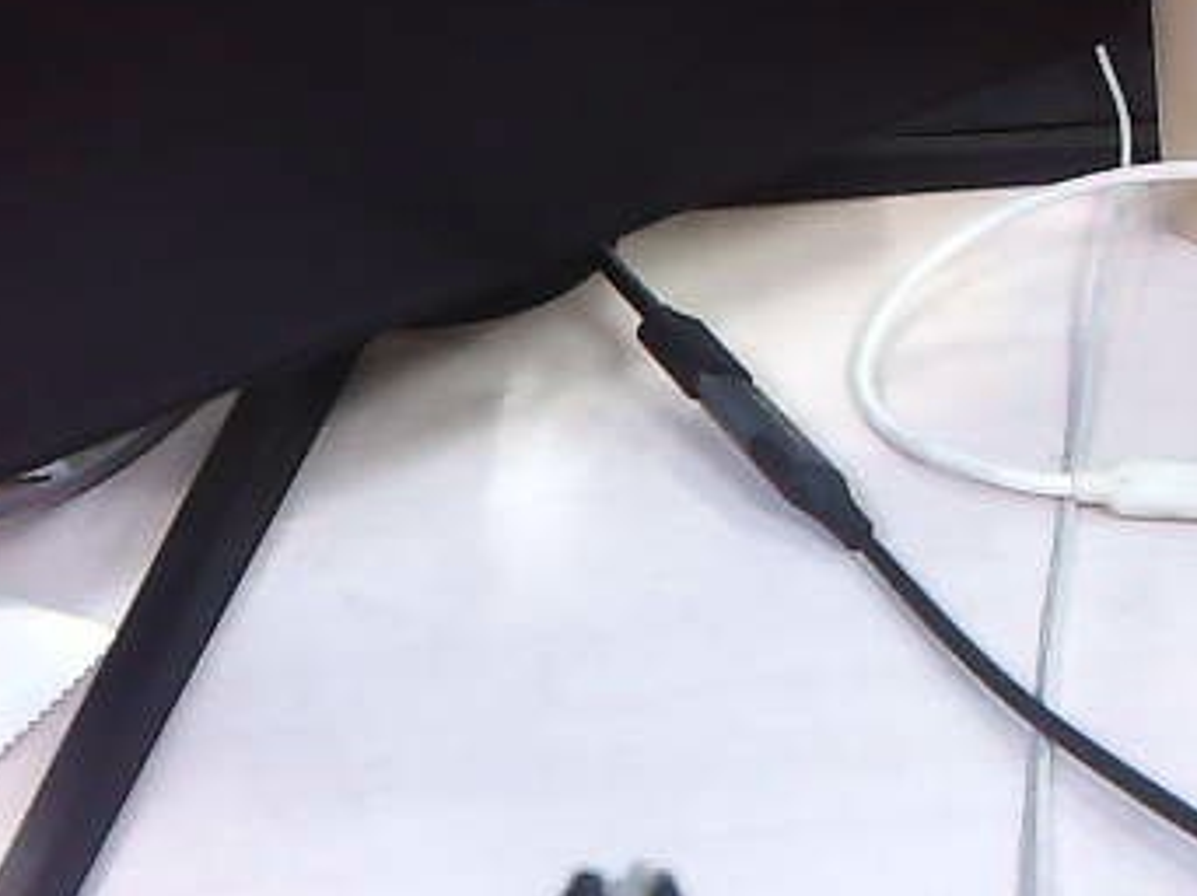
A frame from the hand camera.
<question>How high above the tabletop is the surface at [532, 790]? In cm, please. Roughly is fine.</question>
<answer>Its height is 0 centimeters.</answer>
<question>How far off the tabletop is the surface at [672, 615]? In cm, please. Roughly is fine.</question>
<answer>Its height is 0 centimeters.</answer>
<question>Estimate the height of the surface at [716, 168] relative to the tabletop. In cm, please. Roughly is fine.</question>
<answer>It's 5 centimeters up.</answer>
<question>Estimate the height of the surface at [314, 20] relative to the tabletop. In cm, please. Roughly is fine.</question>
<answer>It's 12 centimeters up.</answer>
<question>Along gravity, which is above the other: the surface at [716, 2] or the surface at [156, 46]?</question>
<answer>The surface at [156, 46] is higher.</answer>
